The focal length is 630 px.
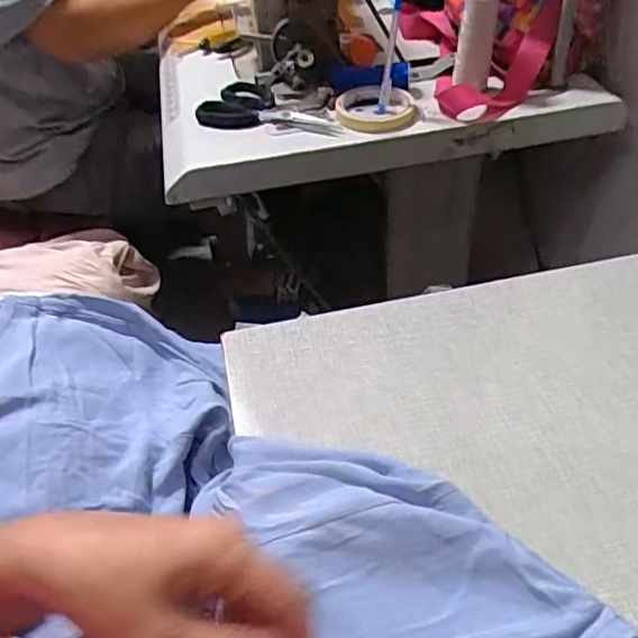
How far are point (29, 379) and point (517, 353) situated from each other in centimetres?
37.6

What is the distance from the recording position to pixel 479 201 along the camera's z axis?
32.68 inches

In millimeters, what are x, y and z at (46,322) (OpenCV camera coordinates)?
(-251, 4, 581)

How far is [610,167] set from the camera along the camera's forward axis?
0.819 meters

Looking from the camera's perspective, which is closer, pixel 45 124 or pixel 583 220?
pixel 583 220

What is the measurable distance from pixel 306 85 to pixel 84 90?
447 mm

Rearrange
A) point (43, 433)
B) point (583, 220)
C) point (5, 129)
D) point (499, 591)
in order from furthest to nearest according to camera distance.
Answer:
point (5, 129)
point (583, 220)
point (43, 433)
point (499, 591)

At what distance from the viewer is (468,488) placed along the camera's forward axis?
0.366 m

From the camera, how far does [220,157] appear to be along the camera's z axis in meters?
0.666

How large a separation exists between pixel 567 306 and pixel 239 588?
332 millimetres

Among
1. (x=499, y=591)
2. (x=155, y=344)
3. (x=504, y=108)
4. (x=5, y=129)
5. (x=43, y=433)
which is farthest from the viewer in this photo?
(x=5, y=129)

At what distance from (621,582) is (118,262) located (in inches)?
33.40

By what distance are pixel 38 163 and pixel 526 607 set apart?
97.4 centimetres

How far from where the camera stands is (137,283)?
3.342 ft

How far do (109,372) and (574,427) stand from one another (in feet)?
1.273

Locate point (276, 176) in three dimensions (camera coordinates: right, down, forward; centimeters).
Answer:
(-4.6, -15.5, 68.8)

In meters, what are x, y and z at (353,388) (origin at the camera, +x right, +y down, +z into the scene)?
(0.023, 0.047, 0.432)

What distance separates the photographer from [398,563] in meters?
0.330

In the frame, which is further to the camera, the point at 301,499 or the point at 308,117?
the point at 308,117

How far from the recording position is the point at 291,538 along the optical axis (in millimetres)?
337

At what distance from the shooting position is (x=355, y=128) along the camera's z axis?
689mm

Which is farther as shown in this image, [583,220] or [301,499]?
[583,220]

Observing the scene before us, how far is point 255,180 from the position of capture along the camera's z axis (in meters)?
0.683
